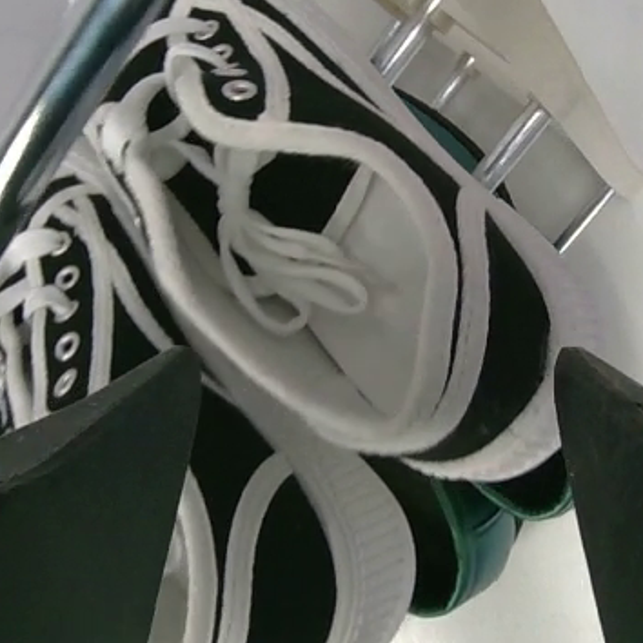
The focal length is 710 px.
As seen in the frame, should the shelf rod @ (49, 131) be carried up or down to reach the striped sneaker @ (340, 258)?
down
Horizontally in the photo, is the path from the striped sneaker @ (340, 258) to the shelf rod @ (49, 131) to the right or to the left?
left
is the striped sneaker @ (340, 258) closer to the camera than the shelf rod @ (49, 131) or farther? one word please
farther
